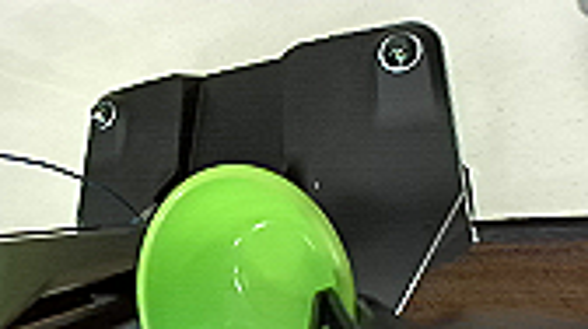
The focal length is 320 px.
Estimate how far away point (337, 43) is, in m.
0.46
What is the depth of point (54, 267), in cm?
17.6
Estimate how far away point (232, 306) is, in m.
0.17
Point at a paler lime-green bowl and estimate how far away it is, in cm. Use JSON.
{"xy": [243, 253], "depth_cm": 18.1}
